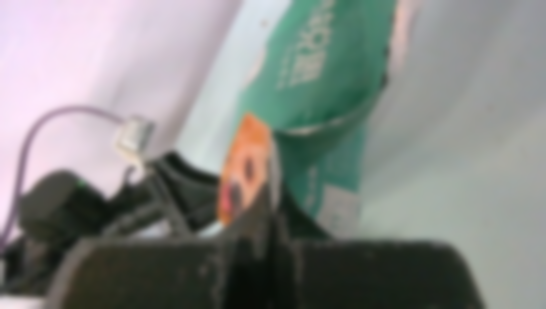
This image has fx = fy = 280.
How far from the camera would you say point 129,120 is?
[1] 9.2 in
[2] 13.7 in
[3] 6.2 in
2

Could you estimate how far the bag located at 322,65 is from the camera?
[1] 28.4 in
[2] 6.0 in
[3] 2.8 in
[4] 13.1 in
2

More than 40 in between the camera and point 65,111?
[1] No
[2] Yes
1

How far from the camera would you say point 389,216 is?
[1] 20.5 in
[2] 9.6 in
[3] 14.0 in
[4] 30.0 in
3

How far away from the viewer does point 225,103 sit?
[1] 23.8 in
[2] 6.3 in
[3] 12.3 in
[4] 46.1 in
1

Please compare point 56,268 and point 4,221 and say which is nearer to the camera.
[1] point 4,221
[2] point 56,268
2

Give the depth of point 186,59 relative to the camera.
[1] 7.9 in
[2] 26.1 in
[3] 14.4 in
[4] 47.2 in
2

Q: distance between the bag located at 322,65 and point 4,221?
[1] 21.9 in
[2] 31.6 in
2

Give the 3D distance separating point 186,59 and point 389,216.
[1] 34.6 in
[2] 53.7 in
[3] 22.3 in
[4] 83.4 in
3

